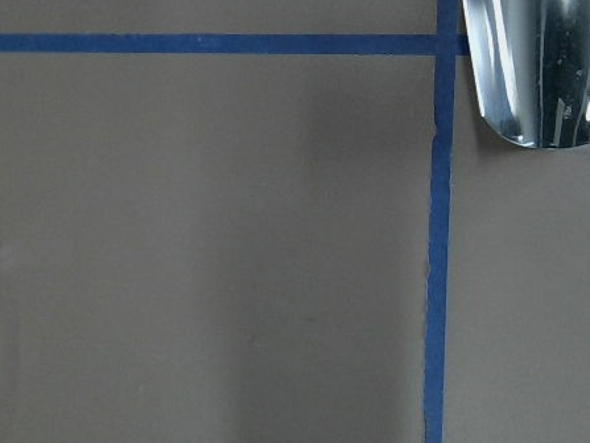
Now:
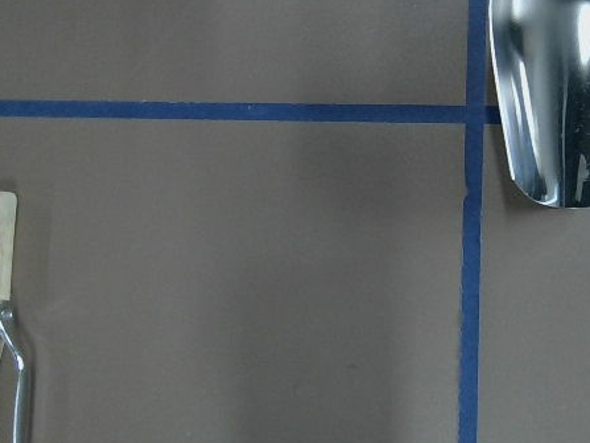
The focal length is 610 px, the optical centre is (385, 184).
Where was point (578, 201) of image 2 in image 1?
[557, 141]
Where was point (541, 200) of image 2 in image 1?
[516, 140]
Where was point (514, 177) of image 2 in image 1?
[484, 114]
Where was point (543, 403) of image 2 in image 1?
[515, 360]
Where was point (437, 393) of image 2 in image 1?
[402, 348]
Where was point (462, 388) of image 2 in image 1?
[429, 343]
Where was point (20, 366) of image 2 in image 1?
out of view
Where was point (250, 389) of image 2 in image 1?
[204, 341]
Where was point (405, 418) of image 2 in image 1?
[368, 374]
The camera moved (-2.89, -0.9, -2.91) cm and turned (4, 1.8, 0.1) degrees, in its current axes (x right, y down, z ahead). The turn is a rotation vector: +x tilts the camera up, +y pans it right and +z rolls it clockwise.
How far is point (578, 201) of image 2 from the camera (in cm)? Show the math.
In image 1: (557, 141)
Lens distortion: small
Without the rotation = (557, 141) rotated by (-4, -1.8, -0.1) degrees = (536, 184)
Parallax in x = 536 - 578 = -42 px
Pixels from centre = 536 - 385 = 151 px
Depth = (focal length * move right - pixels from centre * move ahead) / parallax = (610 * (-2.89) - 151 * (-2.91)) / (-42) = (-1762.9 - (-439.41)) / (-42) = -1323.49 / (-42) = 31.5 cm
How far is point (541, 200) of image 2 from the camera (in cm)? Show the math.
In image 1: (516, 140)
Lens distortion: small
Without the rotation = (516, 140) rotated by (-4, -1.8, -0.1) degrees = (496, 183)
Parallax in x = 496 - 541 = -45 px
Pixels from centre = 496 - 385 = 111 px
Depth = (focal length * move right - pixels from centre * move ahead) / parallax = (610 * (-2.89) - 111 * (-2.91)) / (-45) = (-1762.9 - (-323.01)) / (-45) = -1439.89 / (-45) = 32.0 cm
